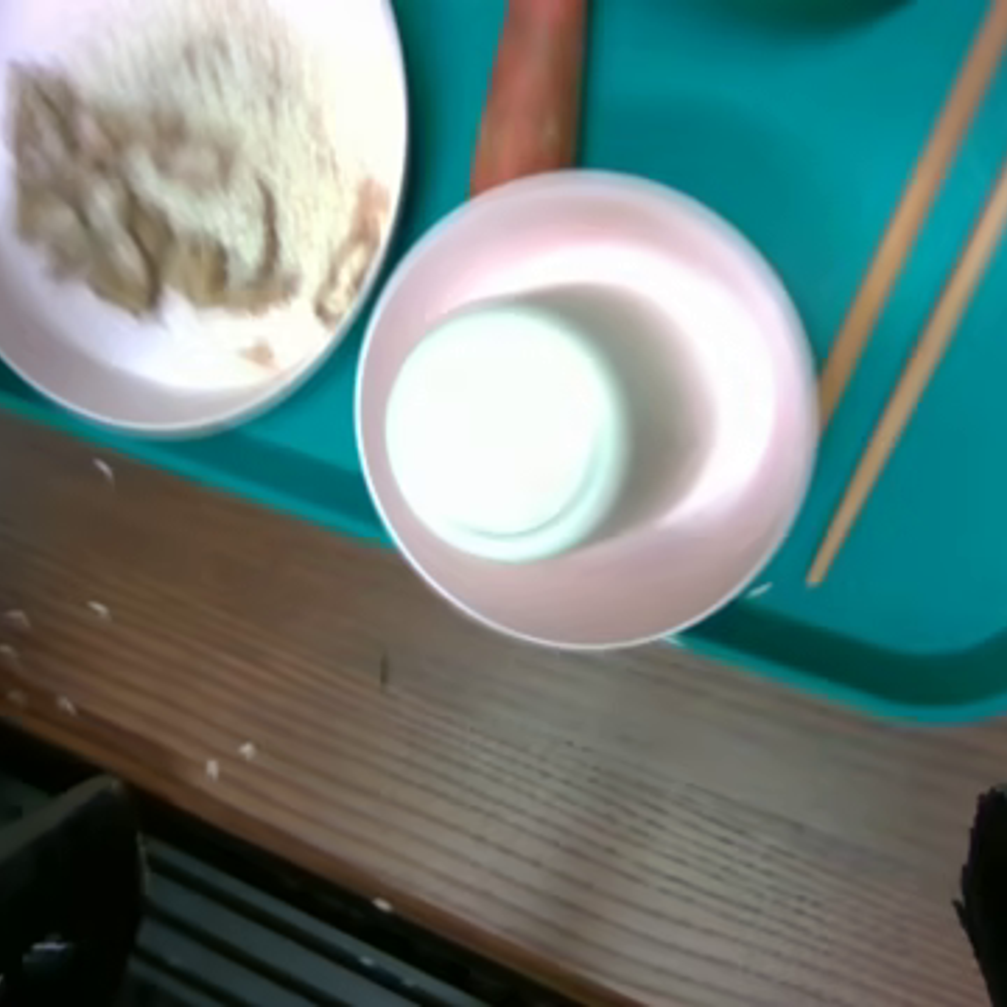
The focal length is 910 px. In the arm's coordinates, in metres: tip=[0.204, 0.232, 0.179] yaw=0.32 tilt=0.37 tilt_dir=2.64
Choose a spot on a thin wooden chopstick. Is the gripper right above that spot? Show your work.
Thin wooden chopstick: pixel (868, 485)
Spot straight below the gripper: (697, 554)
Gap right in the image ≈ 0.043 m
Gap up in the image ≈ 0.013 m
Image right, in the arm's axes = (cos(yaw), sin(yaw)) = (cos(0.32), sin(0.32)) = (0.949, 0.315)
Image up, in the arm's axes = (-sin(yaw), cos(yaw)) = (-0.315, 0.949)
Move = gap right × image right + gap up × image up = 0.043 × (0.949, 0.315) + 0.013 × (-0.315, 0.949) = (0.037, 0.026) m
Target = tip + move = (0.204, 0.232) + (0.037, 0.026) = (0.241, 0.258) m
Length of the move = √(0.037² + 0.026²) = 0.045 m
Lined up (within 0.02 m)? 0.045 ≥ 0.02, so no
